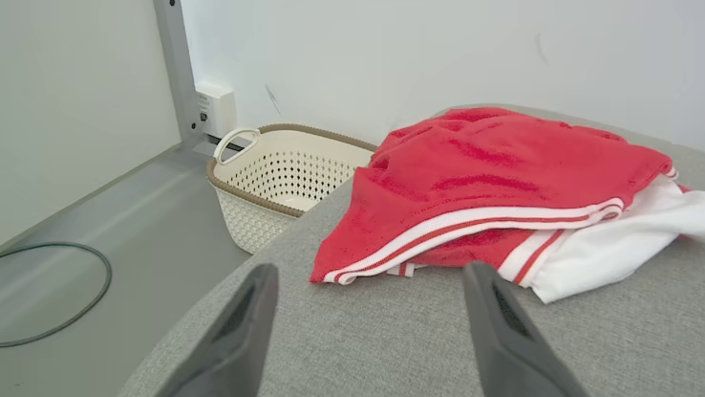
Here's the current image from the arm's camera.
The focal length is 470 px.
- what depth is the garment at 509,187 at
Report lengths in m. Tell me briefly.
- Depth: 0.255 meters.
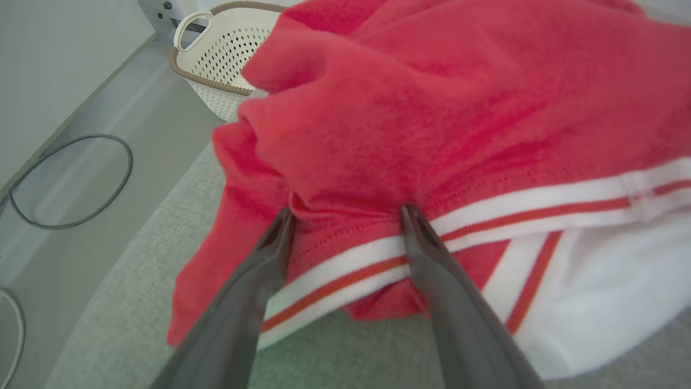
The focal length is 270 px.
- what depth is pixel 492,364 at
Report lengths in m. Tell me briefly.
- Depth: 0.053 meters.
